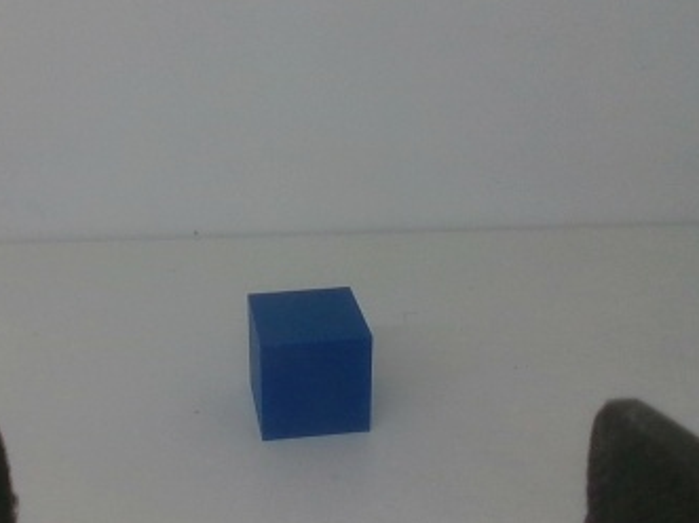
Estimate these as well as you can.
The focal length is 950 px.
Pixel <269, 521> has a depth from the camera of 41 centimeters.
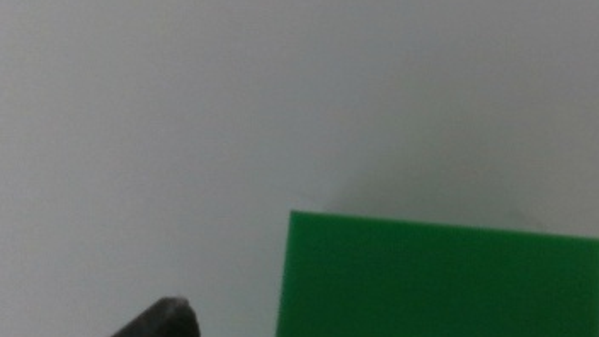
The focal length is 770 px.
Pixel <147, 41> has a depth from the camera of 17 centimeters.
